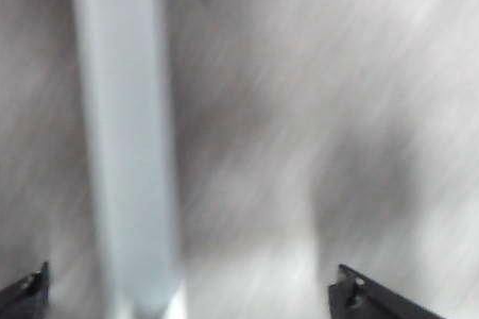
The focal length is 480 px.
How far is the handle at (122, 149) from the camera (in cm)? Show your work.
Real size ≈ 2.4 cm
Edge pixels: (88, 152), (173, 146)
Size in pixels = √((173 − 88)² + (152 − 146)²) = 85 px
Distance = focal length × real size ÷ size in pixels = 480 × 2.4 ÷ 85 = 13.6 cm
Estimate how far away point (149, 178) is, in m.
0.137
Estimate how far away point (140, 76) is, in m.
0.136
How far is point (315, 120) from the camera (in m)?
0.146
